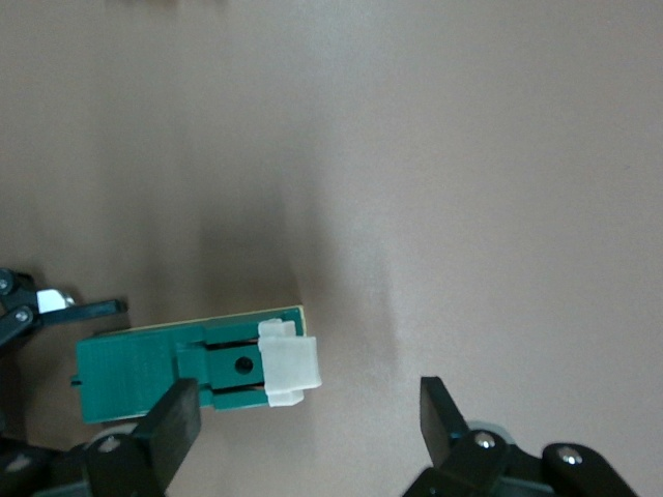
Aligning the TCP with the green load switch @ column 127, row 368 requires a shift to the left.
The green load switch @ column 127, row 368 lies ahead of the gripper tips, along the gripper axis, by 44mm.
